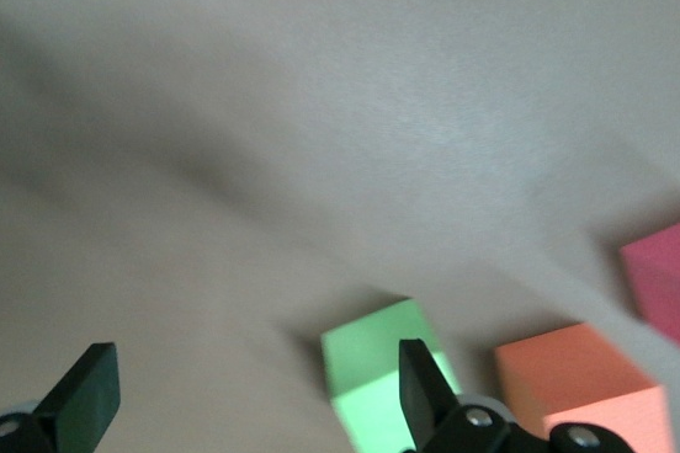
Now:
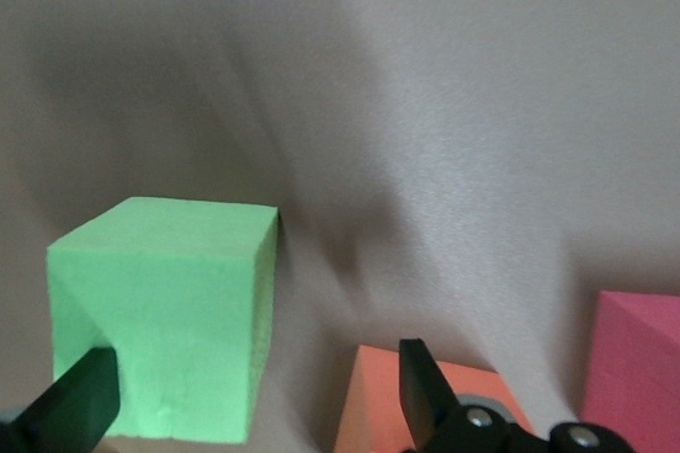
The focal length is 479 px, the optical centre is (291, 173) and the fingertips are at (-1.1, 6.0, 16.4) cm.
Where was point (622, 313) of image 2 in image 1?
[637, 259]
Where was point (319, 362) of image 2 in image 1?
[478, 368]
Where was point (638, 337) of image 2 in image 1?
[653, 273]
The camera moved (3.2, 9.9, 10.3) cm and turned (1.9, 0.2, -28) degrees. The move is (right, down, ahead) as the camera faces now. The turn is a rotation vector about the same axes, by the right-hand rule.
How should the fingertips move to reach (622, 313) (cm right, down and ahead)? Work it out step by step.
Same point in image 1: (637, 259)
Lens distortion: small
With the camera's turn undone = (637, 259) rotated by (-1.9, -0.2, 28) degrees = (553, 429)
Shift in y = 429 − 313 = 116 px
Pixels from centre = 429 − 173 = 256 px
Depth = (focal length × move down − pixels from centre × move ahead) ÷ shift = (479 × 9.9 − 256 × 10.3) ÷ 116 = (4742.1 − 2636.8) ÷ 116 = 2105.3 ÷ 116 = 18.1 cm
Right of the camera ≈ 12.7 cm
Down from the camera ≈ 5.4 cm
From the fingertips = (right, down, depth) − fingertips = (12.7, 5.4, 18.1) − (-1.1, 6.0, 16.4) = (13.8, -0.6, 1.7) cm
Would closing now pinch that exact spot? no
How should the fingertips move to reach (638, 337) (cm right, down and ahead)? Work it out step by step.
Same point in image 1: (653, 273)
Lens distortion: small
With the camera's turn undone = (653, 273) rotated by (-1.9, -0.2, 28) degrees = (561, 449)
Shift in y = 449 − 337 = 112 px
Pixels from centre = 449 − 173 = 276 px
Depth = (focal length × move down − pixels from centre × move ahead) ÷ shift = (479 × 9.9 − 276 × 10.3) ÷ 112 = (4742.1 − 2842.8) ÷ 112 = 1899.3 ÷ 112 = 17.0 cm
Right of the camera ≈ 12.5 cm
Down from the camera ≈ 5.9 cm
From the fingertips = (right, down, depth) − fingertips = (12.5, 5.9, 17.0) − (-1.1, 6.0, 16.4) = (13.6, -0.1, 0.6) cm
Would closing now pinch that exact spot? no
